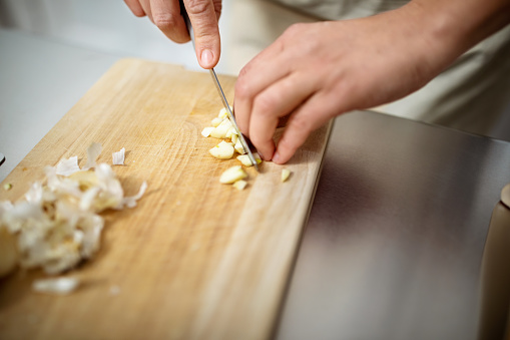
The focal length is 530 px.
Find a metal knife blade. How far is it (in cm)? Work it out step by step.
Pixel: (221, 94)
Edge pixels: (179, 2), (258, 171)
Size in the image = sqrt((258 - 179)**2 + (171 - 2)**2) = 187 px
True size ~ 11.5 cm
Distance from the camera = focal length * true size / size in the image = 530 * 11.5 / 187 = 32.6 cm
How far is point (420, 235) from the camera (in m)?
0.271
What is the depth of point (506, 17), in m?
0.266
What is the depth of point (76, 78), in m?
0.397
